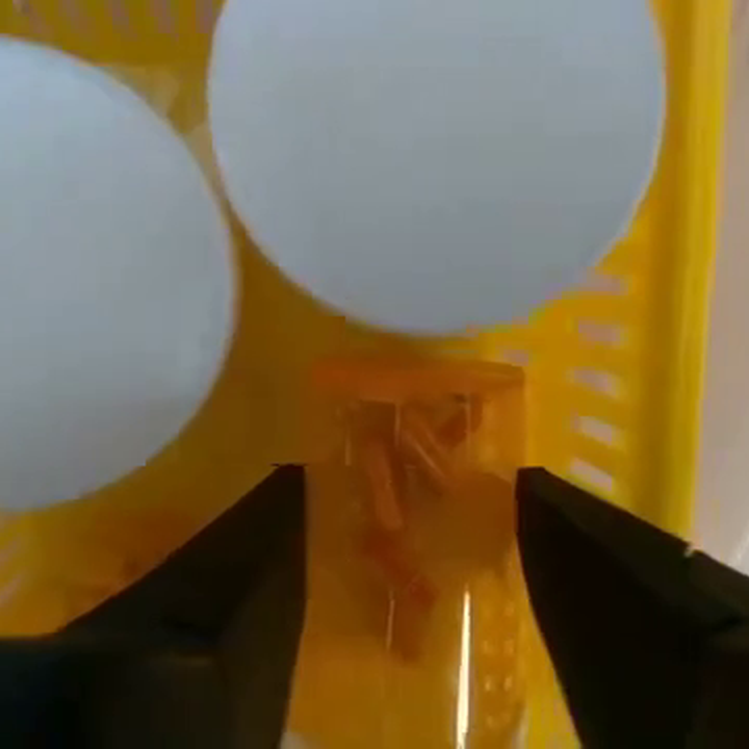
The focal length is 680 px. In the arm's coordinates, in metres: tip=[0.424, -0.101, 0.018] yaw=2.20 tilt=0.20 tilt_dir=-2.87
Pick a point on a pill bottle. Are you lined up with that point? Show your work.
Pill bottle: pixel (412, 519)
Spot straight below the gripper: (422, 492)
Error right in the image ≈ -0.003 m
Error up in the image ≈ 0.001 m
Image right, in the arm's axes = (cos(yaw), sin(yaw)) = (cos(2.20), sin(2.20)) = (-0.589, 0.808)
Image up, in the arm's axes = (-sin(yaw), cos(yaw)) = (-0.808, -0.589)
Move = error right * image right + error up * image up = -0.003 * (-0.589, 0.808) + 0.001 * (-0.808, -0.589) = (0.001, -0.003) m
New position = tip + move = (0.424, -0.101) + (0.001, -0.003) = (0.425, -0.104) m
Distance to move = sqrt(0.001^2 + (-0.003)^2) = 0.003 m
Lined up (within 0.02 m)? 0.003 < 0.02, so yes
